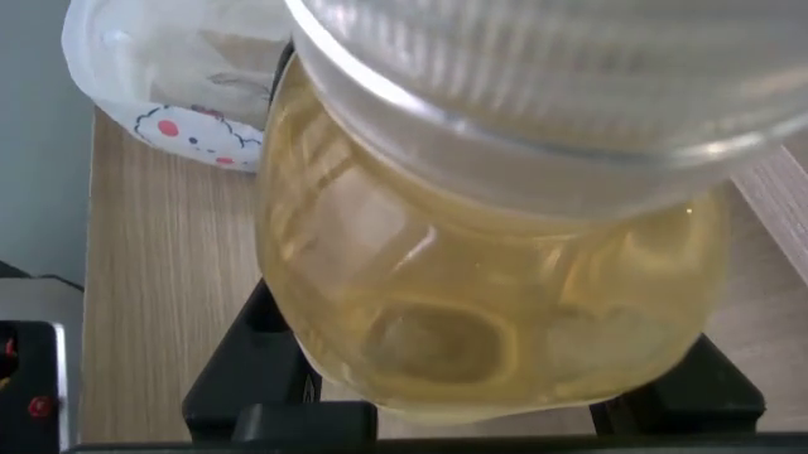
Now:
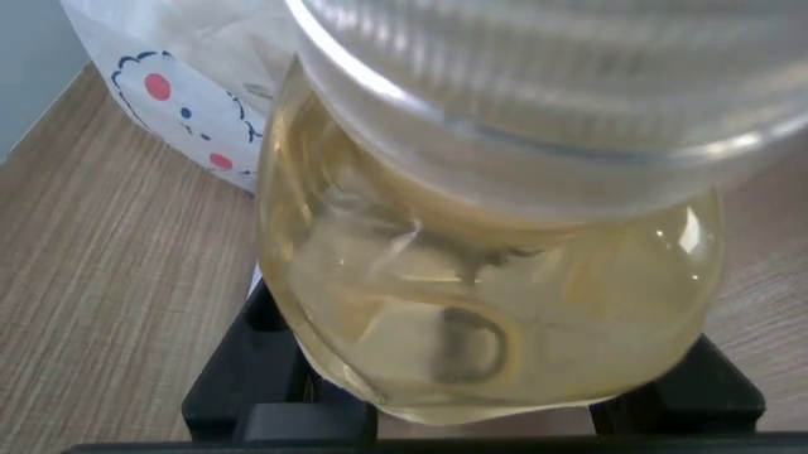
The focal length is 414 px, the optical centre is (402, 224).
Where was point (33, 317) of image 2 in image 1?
[164, 295]
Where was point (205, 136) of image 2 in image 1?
[210, 151]
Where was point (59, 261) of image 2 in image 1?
[160, 261]
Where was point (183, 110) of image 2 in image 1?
[190, 138]
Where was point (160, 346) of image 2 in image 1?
[236, 293]
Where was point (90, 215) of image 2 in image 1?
[161, 226]
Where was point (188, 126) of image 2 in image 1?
[197, 147]
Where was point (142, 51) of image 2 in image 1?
[149, 109]
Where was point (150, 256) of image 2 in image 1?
[207, 242]
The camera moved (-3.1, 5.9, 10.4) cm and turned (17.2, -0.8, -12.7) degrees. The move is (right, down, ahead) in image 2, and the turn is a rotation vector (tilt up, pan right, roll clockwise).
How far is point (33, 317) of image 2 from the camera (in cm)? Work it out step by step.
In image 1: (164, 295)
Lens distortion: small
Without the rotation = (164, 295) rotated by (-17.2, 0.8, 12.7) degrees = (128, 371)
Shift in x = 128 - 33 = 95 px
Pixels from centre = 128 - 402 = -274 px
Depth = (focal length × move right - pixels from centre × move ahead) / shift = (414 × (-3.1) - (-274) × 10.4) / 95 = (-1283.4 - (-2849.6)) / 95 = 1566.2 / 95 = 16.5 cm
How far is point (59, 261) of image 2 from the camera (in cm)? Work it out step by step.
In image 1: (160, 261)
Lens distortion: small
Without the rotation = (160, 261) rotated by (-17.2, 0.8, 12.7) degrees = (138, 333)
Shift in x = 138 - 59 = 79 px
Pixels from centre = 138 - 402 = -264 px
Depth = (focal length × move right - pixels from centre × move ahead) / shift = (414 × (-3.1) - (-264) × 10.4) / 79 = (-1283.4 - (-2745.6)) / 79 = 1462.2 / 79 = 18.5 cm
